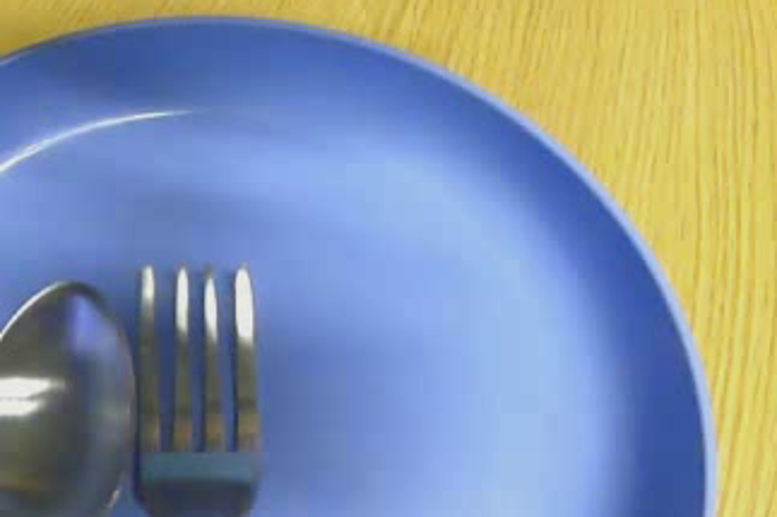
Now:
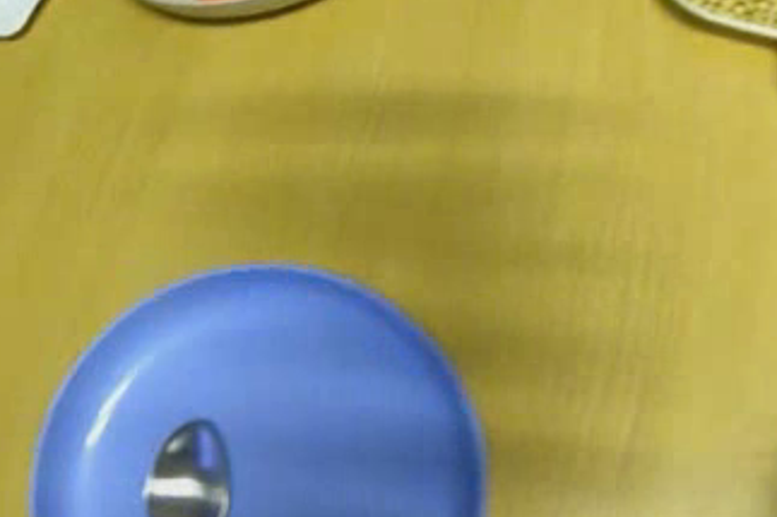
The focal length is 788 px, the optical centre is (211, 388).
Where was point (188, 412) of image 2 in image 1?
[70, 273]
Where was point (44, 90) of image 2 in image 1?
out of view
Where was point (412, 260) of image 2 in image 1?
hidden
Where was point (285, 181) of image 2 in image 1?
out of view
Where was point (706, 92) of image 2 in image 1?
out of view
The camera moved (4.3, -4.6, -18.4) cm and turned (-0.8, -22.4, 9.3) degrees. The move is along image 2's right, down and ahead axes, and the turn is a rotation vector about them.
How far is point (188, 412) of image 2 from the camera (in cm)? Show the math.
Match in image 1: (70, 273)
Lens distortion: too large to triangulate
Depth ≈ 36.0 cm
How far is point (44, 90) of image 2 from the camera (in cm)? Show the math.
Match in image 1: out of view, so can't triangulate
Depth ≈ 47.8 cm
